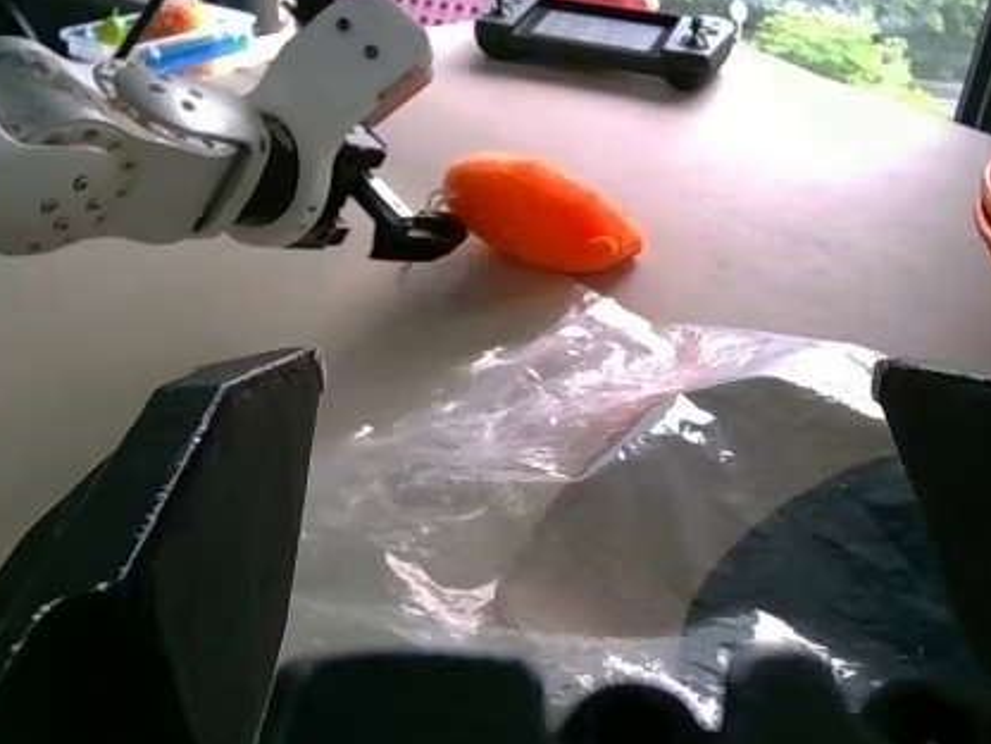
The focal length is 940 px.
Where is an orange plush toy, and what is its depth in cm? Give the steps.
Position in the image: (522, 206)
Endpoints: (459, 164), (615, 265)
Apparent size = sqrt((615 - 459)**2 + (265 - 164)**2) = 186 px
Actual size ~ 9.3 cm
Distance = focal length * actual size / apparent size = 940 * 9.3 / 186 = 47.0 cm
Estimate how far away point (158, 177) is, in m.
0.32
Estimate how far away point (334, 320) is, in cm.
45.4
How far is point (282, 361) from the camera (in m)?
0.10
